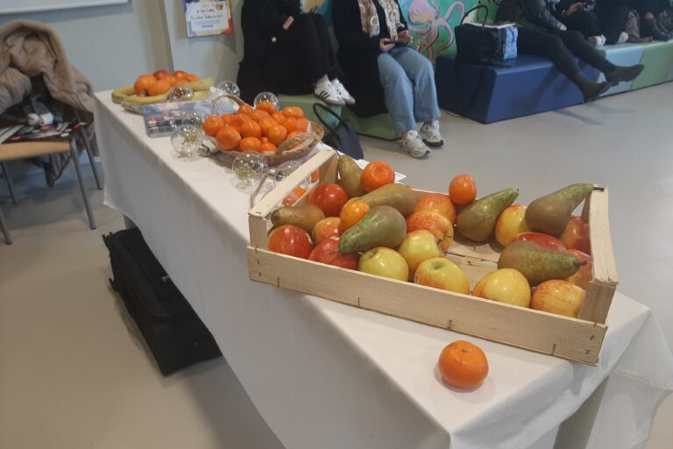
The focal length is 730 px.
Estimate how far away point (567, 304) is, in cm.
101.4
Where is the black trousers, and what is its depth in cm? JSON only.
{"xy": [561, 49], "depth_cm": 393.1}
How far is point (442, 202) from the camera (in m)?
1.256
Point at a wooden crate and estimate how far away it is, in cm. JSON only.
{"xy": [440, 300], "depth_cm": 104.7}
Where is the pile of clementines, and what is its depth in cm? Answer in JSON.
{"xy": [256, 127], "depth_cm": 157.9}
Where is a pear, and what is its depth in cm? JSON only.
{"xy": [538, 262], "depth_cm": 107.2}
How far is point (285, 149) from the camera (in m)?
1.549
